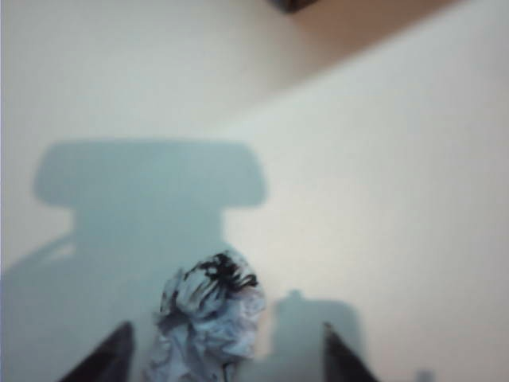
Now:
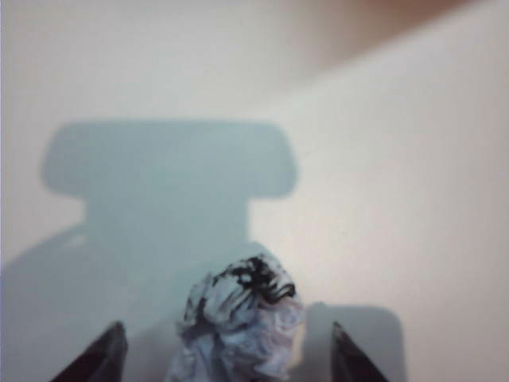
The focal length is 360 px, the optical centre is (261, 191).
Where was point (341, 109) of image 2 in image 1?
[301, 128]
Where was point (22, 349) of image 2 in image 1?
[15, 349]
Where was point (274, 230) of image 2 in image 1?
[245, 234]
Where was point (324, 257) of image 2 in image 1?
[288, 257]
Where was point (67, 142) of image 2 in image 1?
[57, 159]
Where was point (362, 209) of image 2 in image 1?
[320, 215]
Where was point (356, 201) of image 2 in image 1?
[316, 208]
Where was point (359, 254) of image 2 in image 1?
[318, 254]
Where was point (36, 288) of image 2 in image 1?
[29, 292]
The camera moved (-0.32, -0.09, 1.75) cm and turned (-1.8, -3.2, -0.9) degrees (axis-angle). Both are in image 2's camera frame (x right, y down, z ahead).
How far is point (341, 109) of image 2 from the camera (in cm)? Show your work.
Same point in image 1: (301, 128)
Lens distortion: small
Without the rotation = (301, 128) rotated by (1.8, 3.2, 0.9) degrees = (323, 117)
Parallax in x = 323 - 341 = -18 px
Pixels from centre = 323 - 261 = 62 px
Depth = (focal length * move right - pixels from centre * move ahead) / parallax = (360 * (-0.32) - 62 * 1.75) / (-18) = (-115.2 - 108.5) / (-18) = -223.7 / (-18) = 12.4 cm
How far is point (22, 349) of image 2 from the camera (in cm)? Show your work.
Same point in image 1: (15, 349)
Lens distortion: small
Without the rotation = (15, 349) rotated by (1.8, 3.2, 0.9) degrees = (44, 327)
Parallax in x = 44 - 22 = 22 px
Pixels from centre = 44 - 261 = -217 px
Depth = (focal length * move right - pixels from centre * move ahead) / parallax = (360 * (-0.32) - (-217) * 1.75) / 22 = (-115.2 - (-379.75)) / 22 = 264.55 / 22 = 12.0 cm
